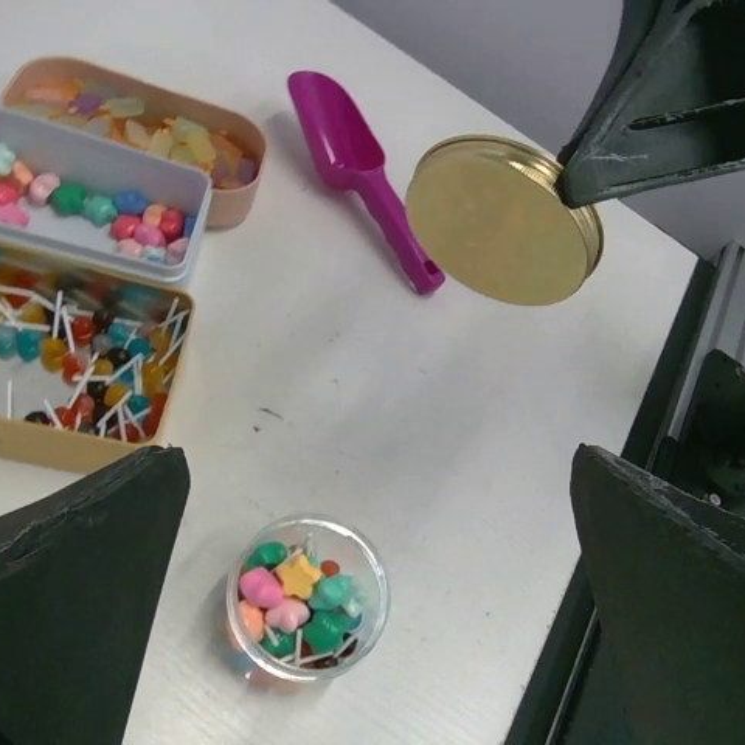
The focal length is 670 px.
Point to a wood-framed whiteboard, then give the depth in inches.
I don't see any wood-framed whiteboard in this image.
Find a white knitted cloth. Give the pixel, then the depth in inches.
I can't find the white knitted cloth in this picture.
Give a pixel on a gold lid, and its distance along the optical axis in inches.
column 505, row 221, 10.4 inches
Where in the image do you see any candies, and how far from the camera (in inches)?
column 297, row 596, 14.1 inches
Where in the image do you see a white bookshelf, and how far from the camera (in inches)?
The camera can't see the white bookshelf from here.
